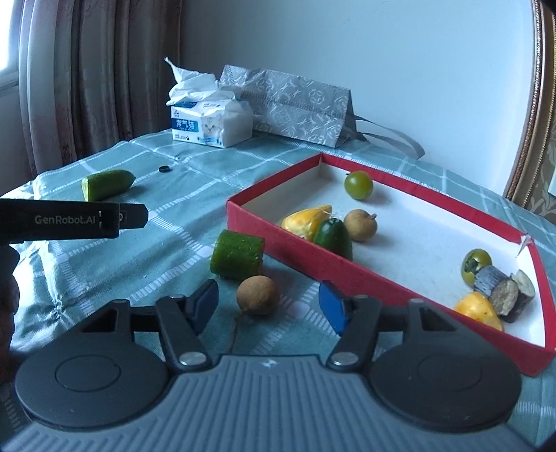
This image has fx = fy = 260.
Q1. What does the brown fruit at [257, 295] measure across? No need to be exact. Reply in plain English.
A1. It measures about 3 centimetres.

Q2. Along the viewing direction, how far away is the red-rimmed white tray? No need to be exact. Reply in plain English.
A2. The depth is 25 centimetres.

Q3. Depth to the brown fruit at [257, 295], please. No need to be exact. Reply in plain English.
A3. It's about 15 centimetres away.

